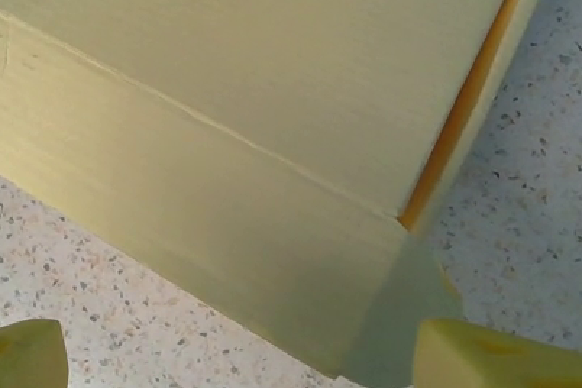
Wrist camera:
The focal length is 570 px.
> distance from camera to the cardboard at pixel <239, 64>? No need to be exact. Reply in plain English.
The distance between the camera and the cardboard at pixel <239, 64> comes out to 17 cm.
> Hey, is the hand aimed at the cardboard at pixel <239, 64> to within about 4.1 cm? Reply YES or NO.
YES
